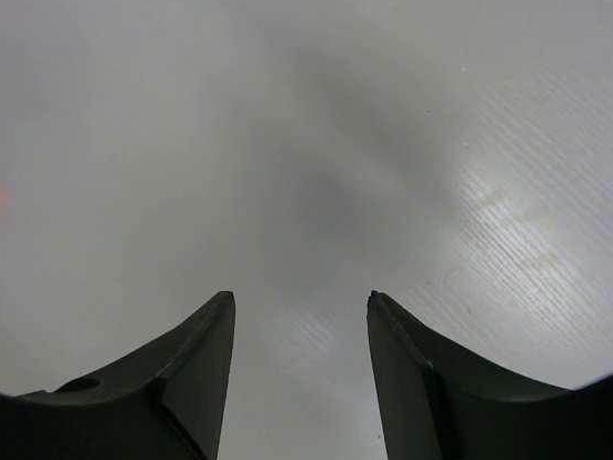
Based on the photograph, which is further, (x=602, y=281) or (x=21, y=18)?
(x=21, y=18)

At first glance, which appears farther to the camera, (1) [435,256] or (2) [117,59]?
(2) [117,59]

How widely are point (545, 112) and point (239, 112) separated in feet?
0.603

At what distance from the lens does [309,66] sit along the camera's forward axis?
0.893 feet

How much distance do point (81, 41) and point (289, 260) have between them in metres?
0.213

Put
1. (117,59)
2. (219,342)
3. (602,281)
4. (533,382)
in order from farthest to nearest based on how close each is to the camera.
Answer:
(117,59), (602,281), (219,342), (533,382)

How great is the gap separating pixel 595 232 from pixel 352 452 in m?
0.211

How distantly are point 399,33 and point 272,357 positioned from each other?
22.5 cm

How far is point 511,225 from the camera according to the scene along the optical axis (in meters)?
0.257

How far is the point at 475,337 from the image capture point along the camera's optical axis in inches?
10.65

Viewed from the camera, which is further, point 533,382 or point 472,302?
point 472,302

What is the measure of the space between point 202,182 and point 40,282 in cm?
16.8

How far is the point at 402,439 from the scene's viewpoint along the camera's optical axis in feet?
0.321

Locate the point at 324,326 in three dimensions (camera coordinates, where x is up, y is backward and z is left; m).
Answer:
(-0.065, -0.294, -0.012)

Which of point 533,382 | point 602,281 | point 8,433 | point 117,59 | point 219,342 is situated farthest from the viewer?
point 117,59

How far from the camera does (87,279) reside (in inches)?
13.24

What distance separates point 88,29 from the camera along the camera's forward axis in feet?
1.003

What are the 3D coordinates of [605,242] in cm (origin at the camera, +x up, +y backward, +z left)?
(-0.7, -24.6, -17.0)

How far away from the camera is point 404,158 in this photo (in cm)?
26.6

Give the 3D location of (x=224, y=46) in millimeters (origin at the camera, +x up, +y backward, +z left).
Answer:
(119, -283, 53)

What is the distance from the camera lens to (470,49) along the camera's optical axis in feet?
0.816

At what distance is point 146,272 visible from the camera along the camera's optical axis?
1.056ft

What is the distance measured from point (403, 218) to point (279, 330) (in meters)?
0.115
